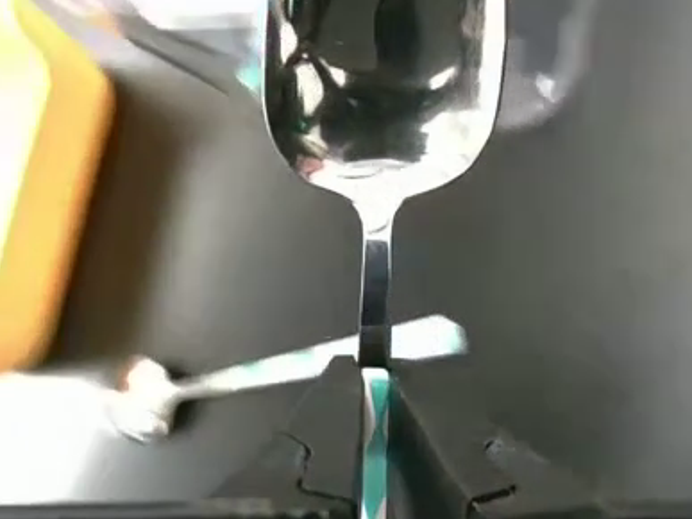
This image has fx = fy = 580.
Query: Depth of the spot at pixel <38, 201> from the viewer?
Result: 276 millimeters.
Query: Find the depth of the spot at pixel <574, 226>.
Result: 208 millimeters.
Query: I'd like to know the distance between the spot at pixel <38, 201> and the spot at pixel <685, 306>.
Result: 277 millimeters.
